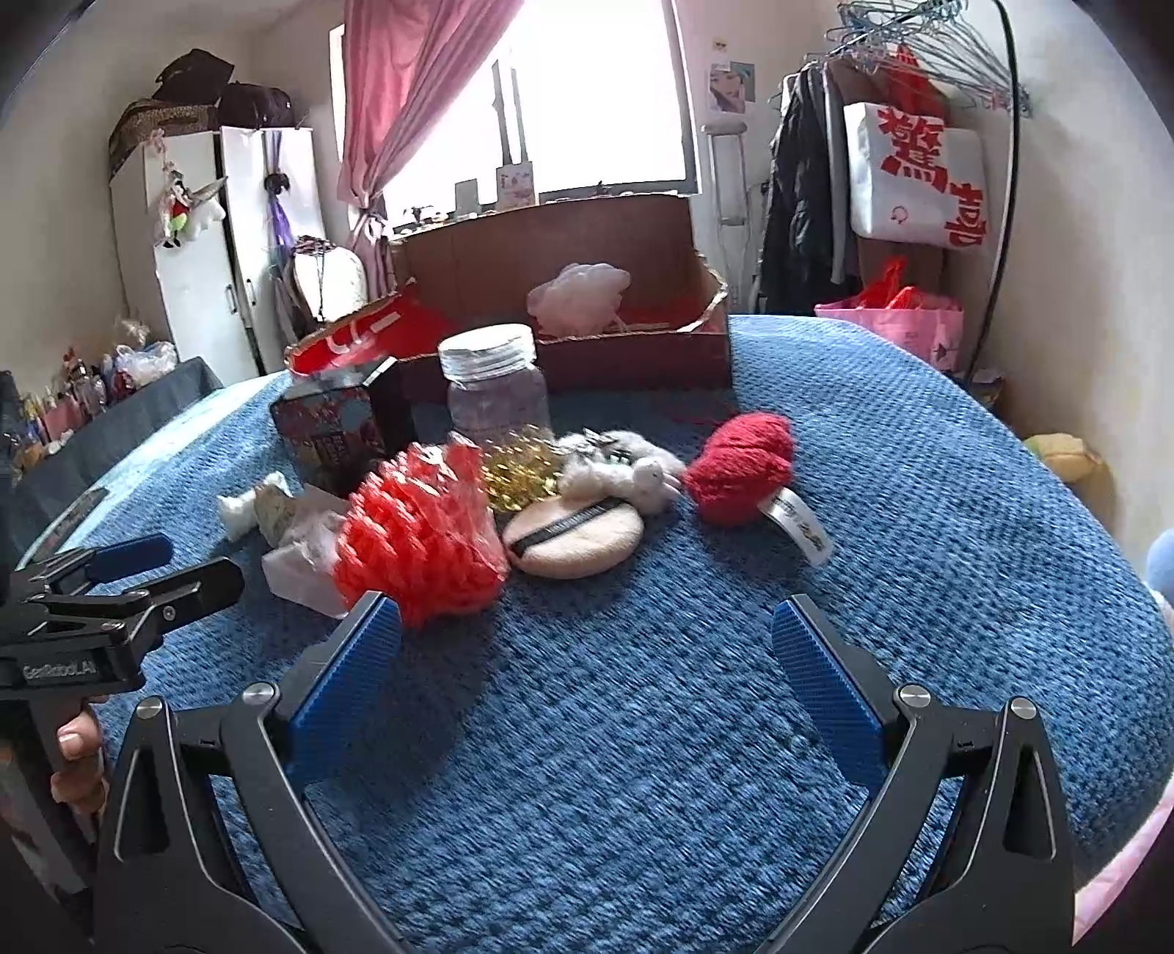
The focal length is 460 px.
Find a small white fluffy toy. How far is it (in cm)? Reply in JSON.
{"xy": [621, 465], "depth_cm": 19.7}
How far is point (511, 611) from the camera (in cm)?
15.2
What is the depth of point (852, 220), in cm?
79.9
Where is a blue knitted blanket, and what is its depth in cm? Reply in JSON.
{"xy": [596, 763], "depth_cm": 10.1}
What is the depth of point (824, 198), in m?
0.82
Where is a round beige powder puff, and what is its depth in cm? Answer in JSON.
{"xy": [556, 538], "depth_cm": 16.8}
